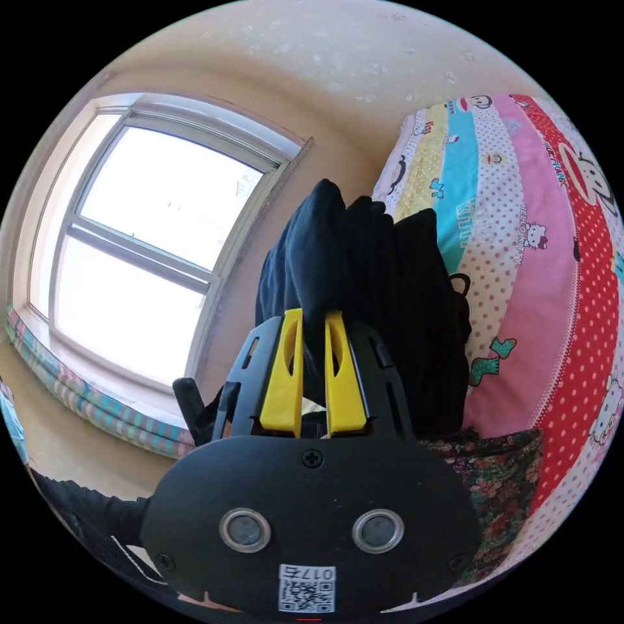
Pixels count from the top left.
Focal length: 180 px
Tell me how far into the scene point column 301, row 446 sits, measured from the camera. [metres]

In this image, the depth of point column 301, row 446 is roughly 0.05 m.

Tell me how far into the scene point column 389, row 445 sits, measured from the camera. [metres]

In this image, the depth of point column 389, row 445 is roughly 0.05 m.

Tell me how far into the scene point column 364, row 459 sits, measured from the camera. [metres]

In this image, the depth of point column 364, row 459 is roughly 0.04 m.

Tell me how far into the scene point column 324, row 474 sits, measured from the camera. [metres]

In this image, the depth of point column 324, row 474 is roughly 0.04 m.

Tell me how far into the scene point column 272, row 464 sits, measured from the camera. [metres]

In this image, the depth of point column 272, row 464 is roughly 0.04 m.

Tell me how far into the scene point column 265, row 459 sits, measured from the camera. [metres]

In this image, the depth of point column 265, row 459 is roughly 0.04 m.

